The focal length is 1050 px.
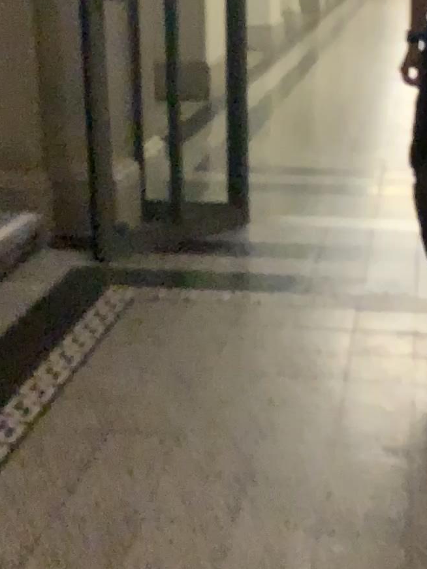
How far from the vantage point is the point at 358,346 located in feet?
10.7

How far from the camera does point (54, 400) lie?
2.98 m

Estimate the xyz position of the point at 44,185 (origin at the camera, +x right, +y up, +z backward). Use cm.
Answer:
(-71, 42, -446)

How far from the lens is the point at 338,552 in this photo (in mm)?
2245

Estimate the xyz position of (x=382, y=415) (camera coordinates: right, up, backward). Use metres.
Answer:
(0.45, -0.35, -2.84)

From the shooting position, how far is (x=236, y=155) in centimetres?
470

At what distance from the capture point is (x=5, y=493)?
2.51 meters

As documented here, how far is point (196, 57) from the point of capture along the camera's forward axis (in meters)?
4.65

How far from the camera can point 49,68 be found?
14.4 ft

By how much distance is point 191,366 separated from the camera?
10.4ft

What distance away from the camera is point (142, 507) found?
2431 mm
